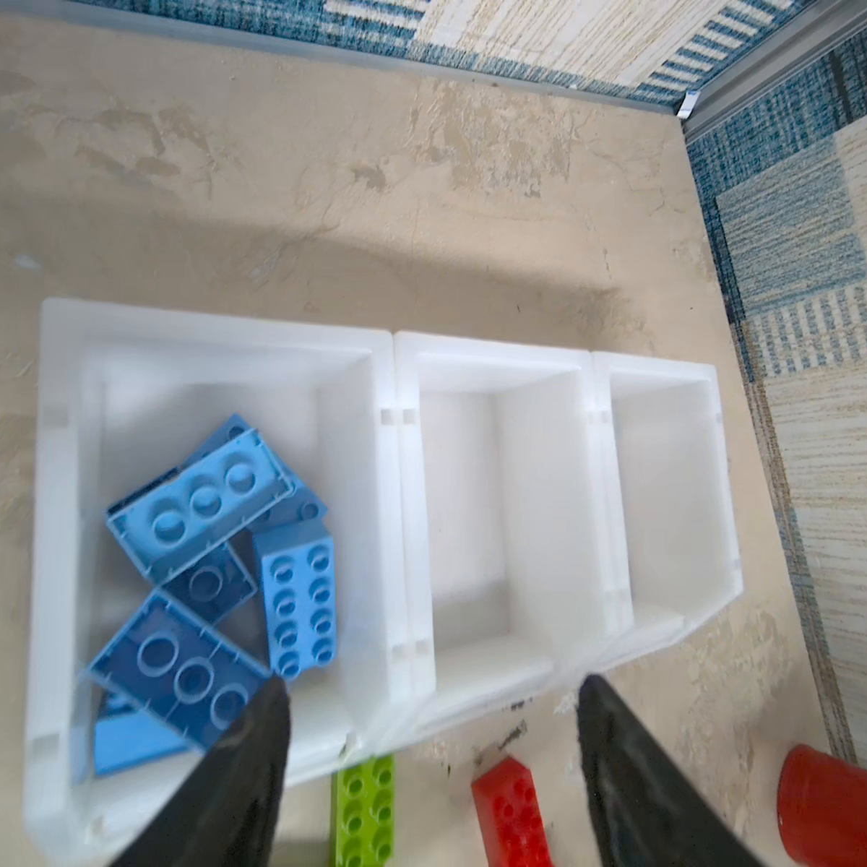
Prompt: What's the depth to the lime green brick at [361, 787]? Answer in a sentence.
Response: It's about 0.244 meters away.

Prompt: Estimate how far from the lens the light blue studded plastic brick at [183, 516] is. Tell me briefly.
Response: Roughly 0.197 meters.

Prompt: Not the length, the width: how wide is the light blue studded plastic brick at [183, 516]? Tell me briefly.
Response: Around 0.033 meters, I'd say.

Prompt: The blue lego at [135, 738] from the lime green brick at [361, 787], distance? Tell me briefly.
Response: approx 0.115 meters

